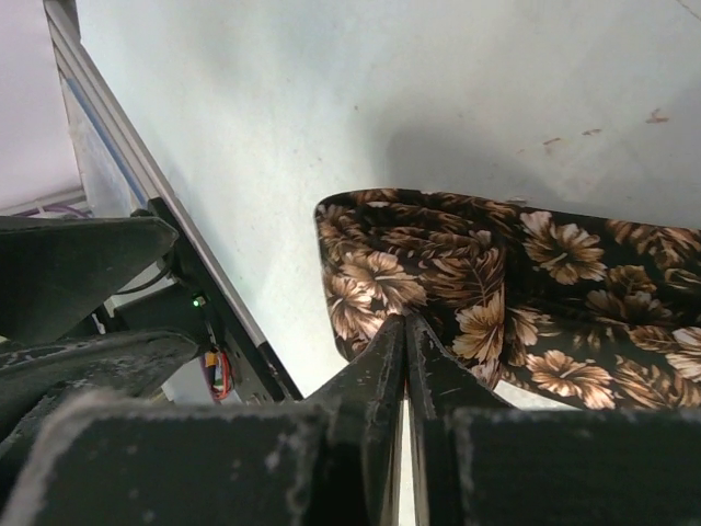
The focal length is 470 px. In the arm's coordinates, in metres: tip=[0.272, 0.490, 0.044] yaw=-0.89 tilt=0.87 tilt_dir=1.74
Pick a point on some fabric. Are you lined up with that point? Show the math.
Fabric: at (612, 312)
Where the gripper would land, going straight down: (466, 284)
Offset right in the picture ≈ 0.051 m
Offset up in the picture ≈ 0.014 m (measured in the arm's xy plane; from this camera angle, the point appears below the landing spot)
Picture right, in the arm's axes = (cos(yaw), sin(yaw)) = (cos(-0.89), sin(-0.89)) = (0.629, -0.777)
Picture up, in the arm's axes = (-sin(yaw), cos(yaw)) = (0.777, 0.629)
Move = offset right × picture right + offset up × picture up = 0.051 × (0.629, -0.777) + 0.014 × (0.777, 0.629) = (0.043, -0.031) m
Target = tip + move = (0.272, 0.490) + (0.043, -0.031) = (0.315, 0.459) m
Length of the move = √(0.043² + (-0.031)²) = 0.053 m
Lined up (within 0.02 m)? 0.053 ≥ 0.02, so no
